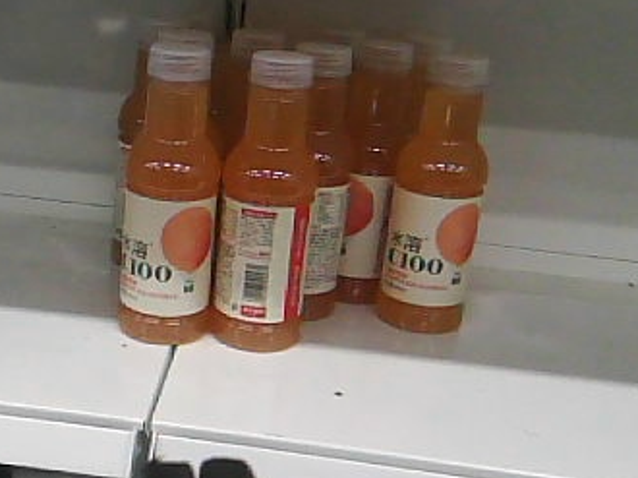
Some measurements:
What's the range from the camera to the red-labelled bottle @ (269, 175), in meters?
0.613m
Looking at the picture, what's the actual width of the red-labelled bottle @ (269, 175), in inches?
2.3in
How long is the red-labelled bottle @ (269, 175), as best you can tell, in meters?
0.198m
